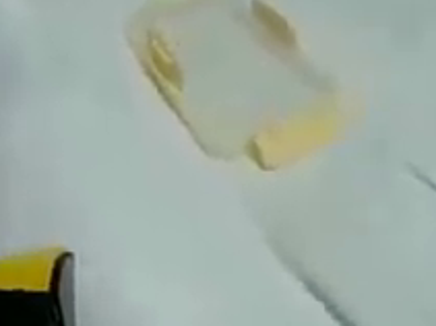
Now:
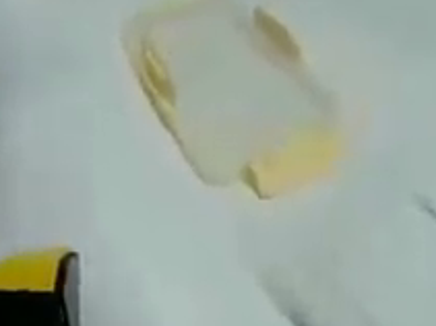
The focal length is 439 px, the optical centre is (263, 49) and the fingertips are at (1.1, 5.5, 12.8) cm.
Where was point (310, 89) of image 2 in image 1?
[308, 73]
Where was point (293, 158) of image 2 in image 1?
[295, 134]
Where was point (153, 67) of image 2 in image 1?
[159, 54]
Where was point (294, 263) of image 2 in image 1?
[299, 229]
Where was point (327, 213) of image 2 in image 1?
[328, 183]
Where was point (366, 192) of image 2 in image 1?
[365, 165]
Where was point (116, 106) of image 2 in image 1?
[121, 94]
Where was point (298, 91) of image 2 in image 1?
[296, 75]
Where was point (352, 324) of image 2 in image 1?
[357, 287]
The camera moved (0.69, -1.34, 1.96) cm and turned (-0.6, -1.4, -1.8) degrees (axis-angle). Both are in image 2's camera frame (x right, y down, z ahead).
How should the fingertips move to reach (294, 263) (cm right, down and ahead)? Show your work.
Match in image 1: (299, 229)
Lens distortion: too large to triangulate
Depth by eye ~ 20.9 cm
Right of the camera ~ 1.6 cm
Down from the camera ~ 11.2 cm
Offset = (right, down, depth) - fingertips = (1.6, 11.2, 20.9) - (1.1, 5.5, 12.8) = (0.5, 5.7, 8.1) cm
Is that point where the fingertips would close? no
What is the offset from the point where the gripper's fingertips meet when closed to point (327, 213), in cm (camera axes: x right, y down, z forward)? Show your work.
Match in image 1: (328, 183)
Lens distortion: too large to triangulate
Depth by eye ~ 23.5 cm
Right of the camera ~ 3.7 cm
Down from the camera ~ 9.3 cm
Offset = (right, down, depth) - fingertips = (3.7, 9.3, 23.5) - (1.1, 5.5, 12.8) = (2.6, 3.8, 10.7) cm
Is that point where the fingertips would close? no
